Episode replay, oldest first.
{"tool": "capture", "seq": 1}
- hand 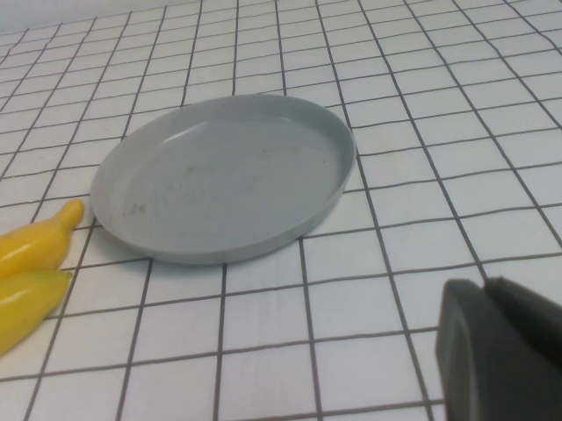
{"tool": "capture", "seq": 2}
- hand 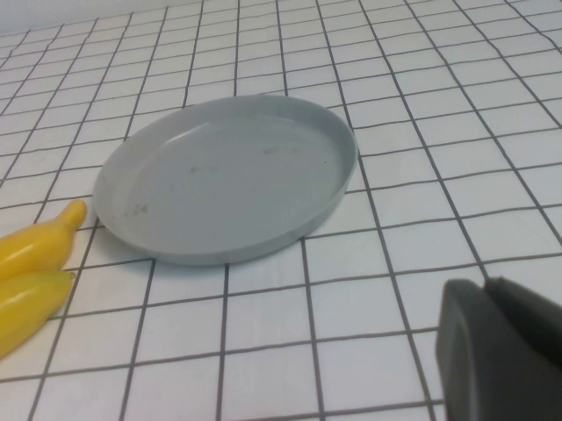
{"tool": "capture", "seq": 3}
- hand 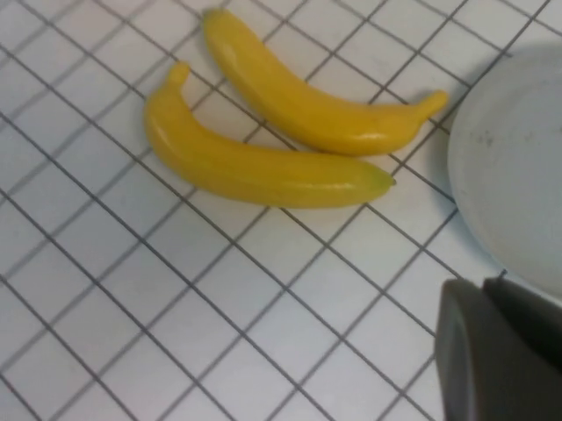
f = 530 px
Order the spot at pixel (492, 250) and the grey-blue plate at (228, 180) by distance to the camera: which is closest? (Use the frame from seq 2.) spot at pixel (492, 250)
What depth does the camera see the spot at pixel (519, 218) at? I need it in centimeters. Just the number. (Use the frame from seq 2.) 32.7
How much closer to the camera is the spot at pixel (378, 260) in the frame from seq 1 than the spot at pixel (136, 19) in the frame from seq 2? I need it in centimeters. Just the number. 39.7
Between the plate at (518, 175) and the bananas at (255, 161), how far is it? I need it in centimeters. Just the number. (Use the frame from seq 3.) 17.6
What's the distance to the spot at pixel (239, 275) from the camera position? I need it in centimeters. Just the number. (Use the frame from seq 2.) 32.4
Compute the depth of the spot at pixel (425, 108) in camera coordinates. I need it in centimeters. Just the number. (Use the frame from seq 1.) 43.9
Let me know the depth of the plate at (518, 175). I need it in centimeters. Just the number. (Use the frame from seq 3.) 35.9
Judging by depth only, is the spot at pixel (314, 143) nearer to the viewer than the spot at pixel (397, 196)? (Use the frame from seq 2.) No
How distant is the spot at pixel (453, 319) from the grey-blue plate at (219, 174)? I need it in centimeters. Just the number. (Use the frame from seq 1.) 31.4
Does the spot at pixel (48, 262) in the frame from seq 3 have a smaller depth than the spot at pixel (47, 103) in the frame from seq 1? Yes
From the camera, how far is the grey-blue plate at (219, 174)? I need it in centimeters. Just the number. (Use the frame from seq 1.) 40.1
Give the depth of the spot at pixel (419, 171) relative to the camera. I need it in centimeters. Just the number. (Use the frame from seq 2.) 37.7
